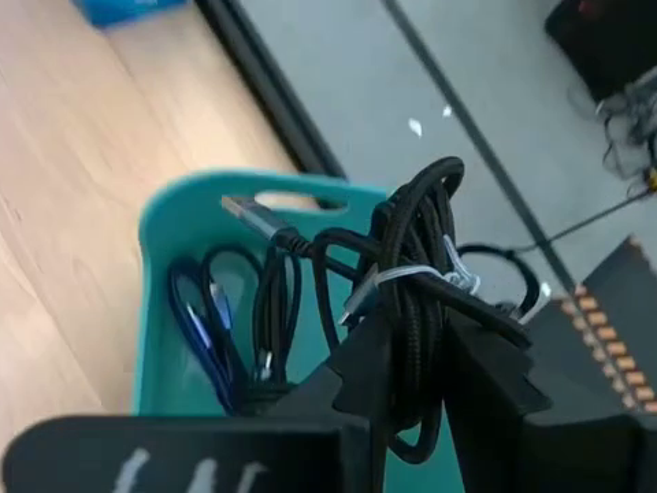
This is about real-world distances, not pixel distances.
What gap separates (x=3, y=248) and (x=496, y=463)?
0.25 metres

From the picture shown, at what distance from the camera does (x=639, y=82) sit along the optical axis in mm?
2068

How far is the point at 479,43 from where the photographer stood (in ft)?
5.94

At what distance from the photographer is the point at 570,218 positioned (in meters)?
1.68

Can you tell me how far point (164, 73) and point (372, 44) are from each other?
1.39 metres

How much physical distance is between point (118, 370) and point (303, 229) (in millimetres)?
115

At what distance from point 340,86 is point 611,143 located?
4.533 ft

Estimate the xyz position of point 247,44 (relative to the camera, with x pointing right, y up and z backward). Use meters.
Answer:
(-0.052, 0.130, -0.290)

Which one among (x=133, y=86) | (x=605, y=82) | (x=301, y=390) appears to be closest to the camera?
(x=301, y=390)

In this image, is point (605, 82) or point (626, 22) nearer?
point (626, 22)

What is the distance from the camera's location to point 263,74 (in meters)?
0.29

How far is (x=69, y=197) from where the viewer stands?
0.24 metres

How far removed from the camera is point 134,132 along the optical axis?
0.27 meters

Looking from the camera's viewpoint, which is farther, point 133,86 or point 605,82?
point 605,82

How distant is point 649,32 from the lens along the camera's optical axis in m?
1.71

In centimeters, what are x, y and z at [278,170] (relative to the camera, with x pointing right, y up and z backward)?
(-3.2, 4.9, -29.2)

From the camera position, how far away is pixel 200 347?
0.749ft

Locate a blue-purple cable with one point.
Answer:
(203, 318)
